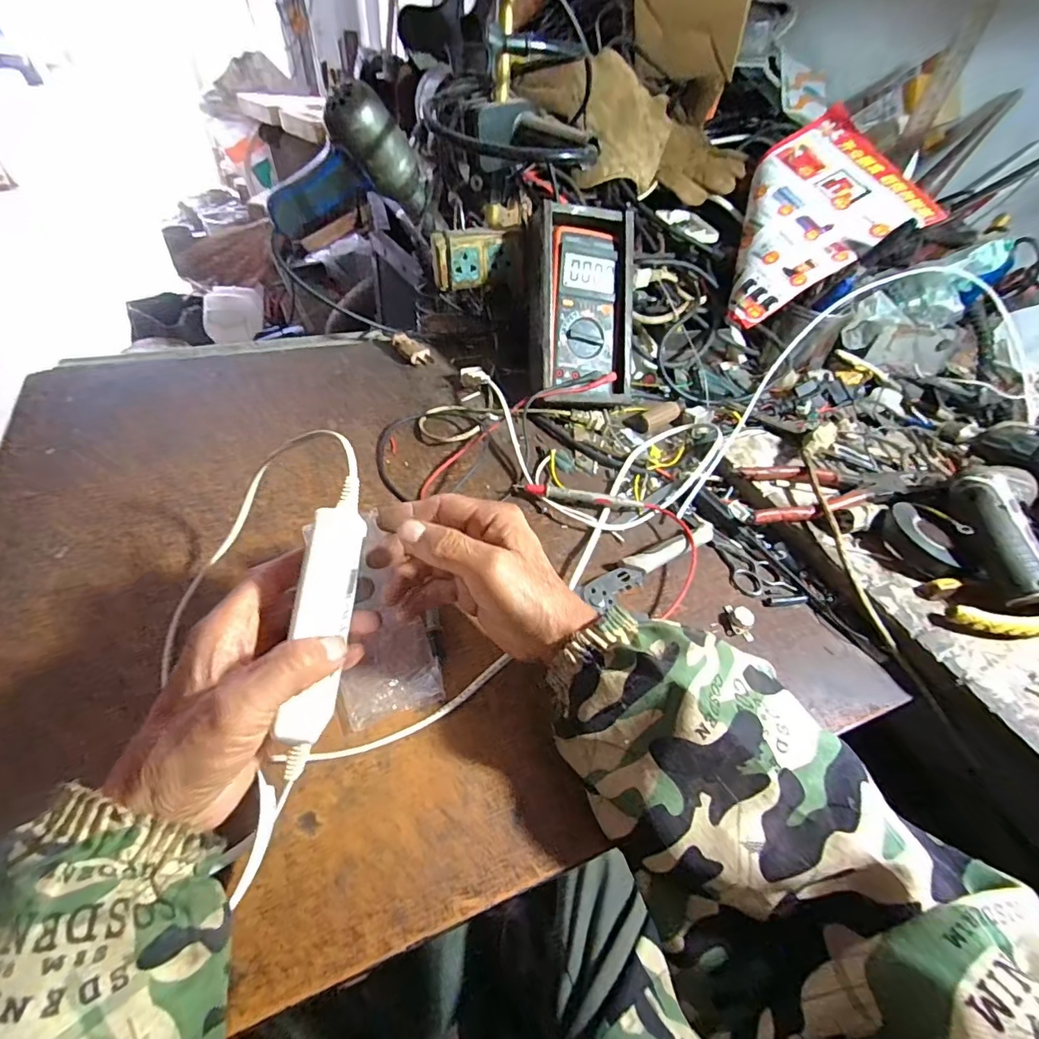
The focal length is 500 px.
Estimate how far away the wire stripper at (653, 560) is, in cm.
44.3
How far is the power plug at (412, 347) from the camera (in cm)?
62.2
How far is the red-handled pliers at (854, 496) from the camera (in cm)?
49.2
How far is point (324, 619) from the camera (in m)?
0.277
